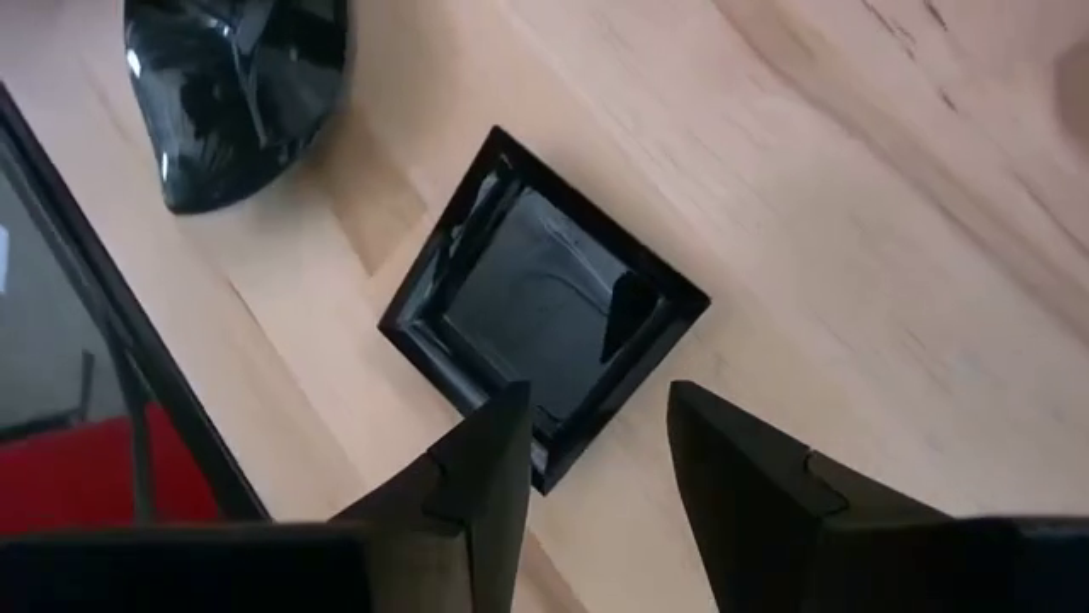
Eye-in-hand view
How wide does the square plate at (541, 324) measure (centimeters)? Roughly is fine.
It measures about 7 cm.
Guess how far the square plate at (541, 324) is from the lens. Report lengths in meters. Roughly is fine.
Depth: 0.14 m.
